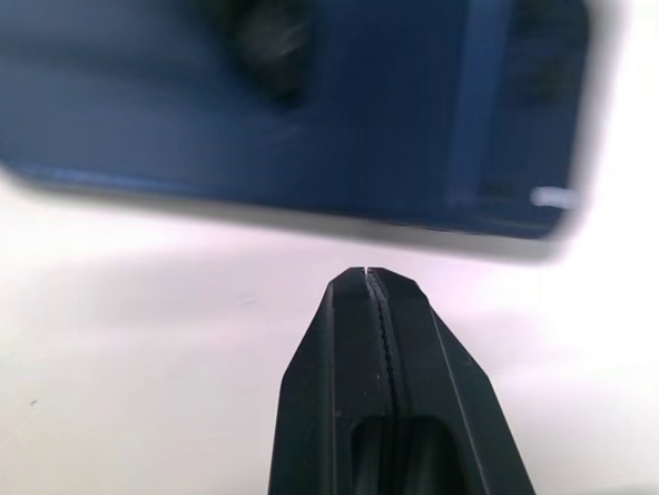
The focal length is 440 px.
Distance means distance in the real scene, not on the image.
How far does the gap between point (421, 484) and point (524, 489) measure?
0.045 ft

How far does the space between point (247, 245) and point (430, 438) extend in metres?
0.082

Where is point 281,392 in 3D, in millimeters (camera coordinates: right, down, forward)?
(-7, 21, 63)

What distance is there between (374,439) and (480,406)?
0.050 feet

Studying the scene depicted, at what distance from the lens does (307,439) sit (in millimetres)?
55

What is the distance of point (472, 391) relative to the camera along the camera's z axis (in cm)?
6.2

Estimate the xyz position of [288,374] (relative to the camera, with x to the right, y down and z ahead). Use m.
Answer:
(-0.006, 0.019, 0.066)

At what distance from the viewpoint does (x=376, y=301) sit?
76mm

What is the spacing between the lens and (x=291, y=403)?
0.061 m

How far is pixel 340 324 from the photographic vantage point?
0.070 metres

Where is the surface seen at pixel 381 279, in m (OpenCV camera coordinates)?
(0.010, 0.006, 0.086)

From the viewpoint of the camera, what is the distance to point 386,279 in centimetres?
8.5

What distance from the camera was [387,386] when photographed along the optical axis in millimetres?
60

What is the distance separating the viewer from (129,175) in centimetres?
12.4

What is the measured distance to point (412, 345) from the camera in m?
0.067
